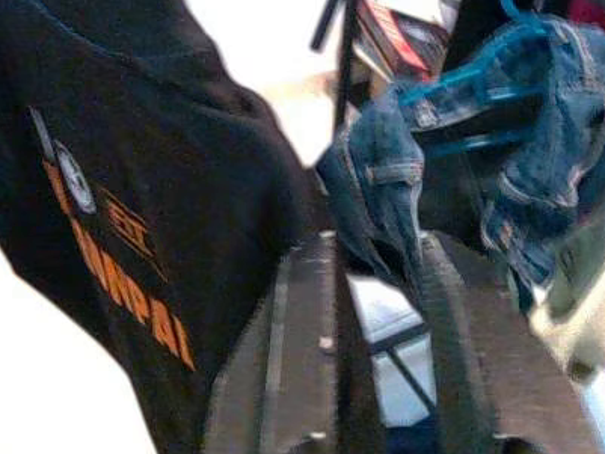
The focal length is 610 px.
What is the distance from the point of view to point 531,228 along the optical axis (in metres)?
0.46

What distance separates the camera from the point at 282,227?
0.12 m

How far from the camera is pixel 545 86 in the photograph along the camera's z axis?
443 millimetres

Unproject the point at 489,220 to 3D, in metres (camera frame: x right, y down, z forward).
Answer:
(0.151, -0.006, 0.485)

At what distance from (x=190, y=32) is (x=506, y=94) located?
0.38 meters

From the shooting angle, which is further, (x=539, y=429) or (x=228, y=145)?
(x=228, y=145)

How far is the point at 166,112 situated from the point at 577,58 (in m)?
0.37

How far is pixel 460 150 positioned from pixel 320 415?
0.43m

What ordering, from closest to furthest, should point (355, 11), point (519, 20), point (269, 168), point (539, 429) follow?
1. point (539, 429)
2. point (269, 168)
3. point (519, 20)
4. point (355, 11)

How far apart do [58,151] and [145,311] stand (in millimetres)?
96

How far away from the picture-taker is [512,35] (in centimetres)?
44.2

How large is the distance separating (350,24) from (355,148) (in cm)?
25.0

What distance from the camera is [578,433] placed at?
0.07m

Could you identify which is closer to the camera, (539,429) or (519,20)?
(539,429)

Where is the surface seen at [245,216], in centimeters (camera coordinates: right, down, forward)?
(-1.2, -0.2, 12.5)

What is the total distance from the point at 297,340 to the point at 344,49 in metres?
0.66

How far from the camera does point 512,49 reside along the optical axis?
444 millimetres

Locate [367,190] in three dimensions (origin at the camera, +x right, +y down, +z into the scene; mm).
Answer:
(52, -30, 480)

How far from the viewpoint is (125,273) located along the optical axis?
312 mm

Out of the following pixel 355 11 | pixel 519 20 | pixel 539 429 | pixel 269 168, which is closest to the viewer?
pixel 539 429

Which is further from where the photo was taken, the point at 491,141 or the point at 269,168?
the point at 491,141

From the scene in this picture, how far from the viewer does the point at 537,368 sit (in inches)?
2.91

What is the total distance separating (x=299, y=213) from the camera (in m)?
0.11
